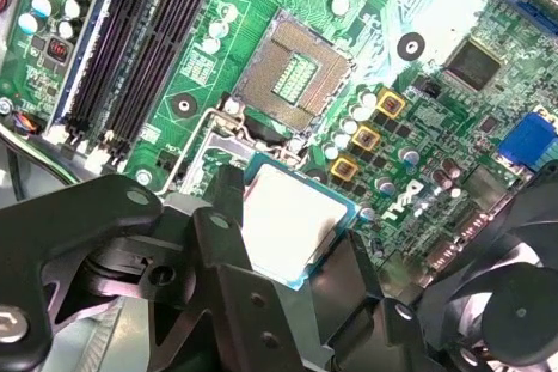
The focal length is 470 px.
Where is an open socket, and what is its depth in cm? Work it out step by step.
Position in the image: (295, 75)
Edges: (271, 118), (318, 34)
Apparent span = sqrt((318 - 271)^2 + (118 - 34)^2) = 96 px
True span: about 4.1 cm
Distance from the camera = focal length * true span / apparent span = 470 * 4.1 / 96 = 20.1 cm
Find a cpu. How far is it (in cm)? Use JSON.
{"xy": [295, 223], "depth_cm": 15.0}
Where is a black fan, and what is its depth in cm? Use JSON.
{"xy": [532, 316], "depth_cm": 16.1}
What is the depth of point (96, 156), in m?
0.220
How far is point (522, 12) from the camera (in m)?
0.196
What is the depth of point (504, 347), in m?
0.167
